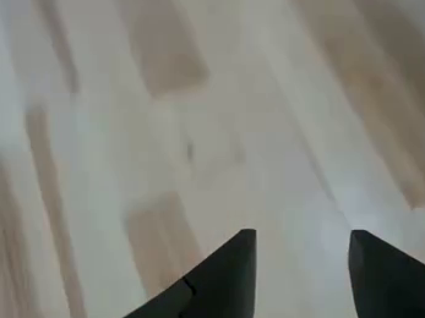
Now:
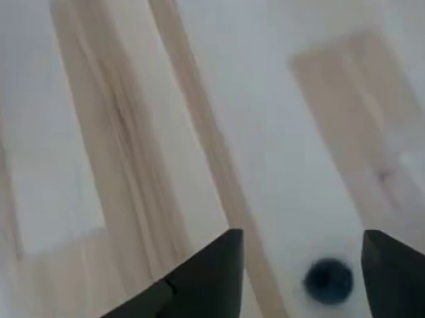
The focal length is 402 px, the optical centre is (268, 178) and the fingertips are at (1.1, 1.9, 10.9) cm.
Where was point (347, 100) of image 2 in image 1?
[153, 244]
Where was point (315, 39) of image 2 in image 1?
[139, 199]
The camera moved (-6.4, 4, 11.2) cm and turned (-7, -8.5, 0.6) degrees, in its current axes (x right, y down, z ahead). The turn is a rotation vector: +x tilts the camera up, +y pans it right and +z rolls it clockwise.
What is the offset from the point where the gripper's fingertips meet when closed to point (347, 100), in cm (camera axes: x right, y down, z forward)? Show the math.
Match in image 1: (153, 244)
Lens distortion: small
Without the rotation = (153, 244) rotated by (7, 8.5, -0.6) degrees = (217, 194)
Parallax in x = 217 - 347 = -130 px
Pixels from centre = 217 - 268 = -51 px
Depth = (focal length * move right - pixels from centre * move ahead) / parallax = (402 * (-6.4) - (-51) * 11.2) / (-130) = (-2572.8 - (-571.2)) / (-130) = -2001.6 / (-130) = 15.4 cm
Right of the camera = (x - centre x) * depth / focal length = (347 - 268) * 15.4 / 402 = 3.0 cm
Down from the camera = (y - centre y) * depth / focal length = (100 - 178) * 15.4 / 402 = -3.0 cm
Offset = (right, down, depth) - fingertips = (3.0, -3.0, 15.4) - (1.1, 1.9, 10.9) = (1.9, -4.9, 4.5) cm
Between the fingers? no
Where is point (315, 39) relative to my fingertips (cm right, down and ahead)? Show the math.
Match in image 1: (139, 199)
Lens distortion: small
Without the rotation = (139, 199) rotated by (7, 8.5, -0.6) degrees = (202, 151)
Parallax in x = 202 - 315 = -113 px
Pixels from centre = 202 - 268 = -66 px
Depth = (focal length * move right - pixels from centre * move ahead) / parallax = (402 * (-6.4) - (-66) * 11.2) / (-113) = (-2572.8 - (-739.2)) / (-113) = -1833.6 / (-113) = 16.2 cm
Right of the camera = (x - centre x) * depth / focal length = (315 - 268) * 16.2 / 402 = 1.9 cm
Down from the camera = (y - centre y) * depth / focal length = (39 - 178) * 16.2 / 402 = -5.6 cm
Offset = (right, down, depth) - fingertips = (1.9, -5.6, 16.2) - (1.1, 1.9, 10.9) = (0.8, -7.5, 5.3) cm
Between the fingers? no
